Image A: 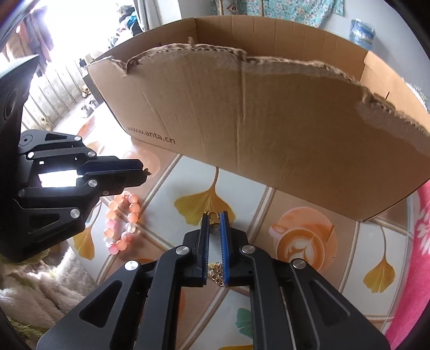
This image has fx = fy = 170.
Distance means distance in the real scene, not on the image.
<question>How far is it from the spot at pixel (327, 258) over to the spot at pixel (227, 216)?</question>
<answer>~9.5 cm.</answer>
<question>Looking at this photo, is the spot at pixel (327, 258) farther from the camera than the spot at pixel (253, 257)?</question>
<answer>Yes.</answer>
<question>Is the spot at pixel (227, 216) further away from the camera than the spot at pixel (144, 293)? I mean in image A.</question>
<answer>Yes.</answer>
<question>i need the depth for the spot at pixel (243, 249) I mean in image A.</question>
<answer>~7.9 cm.</answer>
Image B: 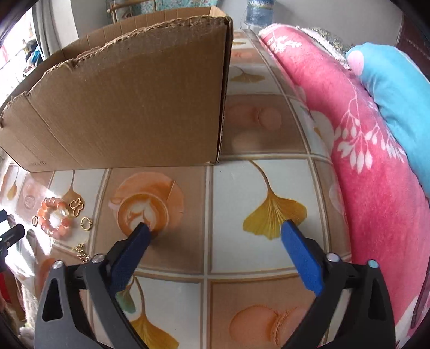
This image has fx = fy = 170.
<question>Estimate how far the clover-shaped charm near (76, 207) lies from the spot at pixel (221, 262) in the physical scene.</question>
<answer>~14.3 cm.</answer>
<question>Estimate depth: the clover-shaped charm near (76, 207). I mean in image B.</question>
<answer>~11.9 cm.</answer>
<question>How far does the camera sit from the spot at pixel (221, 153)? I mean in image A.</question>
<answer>~13.3 cm.</answer>
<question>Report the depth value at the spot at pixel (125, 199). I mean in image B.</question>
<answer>~12.7 cm.</answer>
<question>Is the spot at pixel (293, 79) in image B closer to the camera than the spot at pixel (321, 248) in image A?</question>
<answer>No.</answer>
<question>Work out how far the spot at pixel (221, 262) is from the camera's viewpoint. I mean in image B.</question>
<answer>~10.6 cm.</answer>
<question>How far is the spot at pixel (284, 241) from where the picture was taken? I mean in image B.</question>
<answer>~10.5 cm.</answer>
